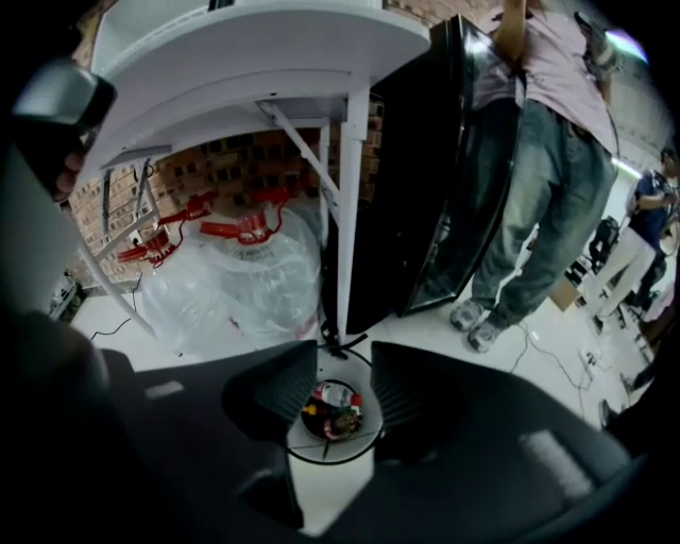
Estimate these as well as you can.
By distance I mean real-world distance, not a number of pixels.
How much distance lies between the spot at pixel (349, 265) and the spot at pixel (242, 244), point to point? 22.4 centimetres
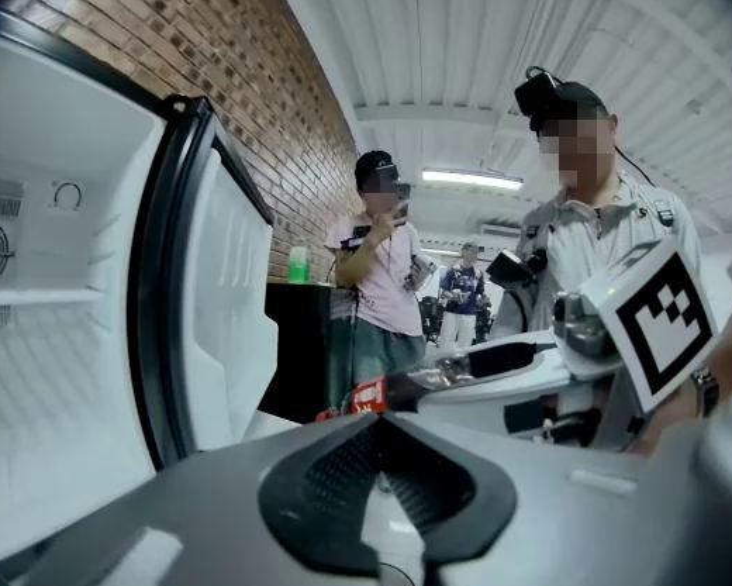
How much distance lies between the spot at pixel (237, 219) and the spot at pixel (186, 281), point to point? 18.5 centimetres
